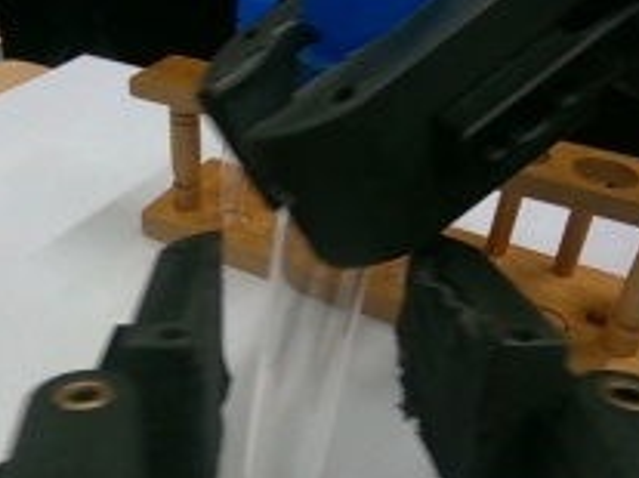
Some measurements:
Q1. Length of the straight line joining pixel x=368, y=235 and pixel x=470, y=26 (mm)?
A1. 28

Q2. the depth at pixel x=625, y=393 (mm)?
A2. 73

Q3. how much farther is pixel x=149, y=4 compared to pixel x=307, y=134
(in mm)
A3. 1146

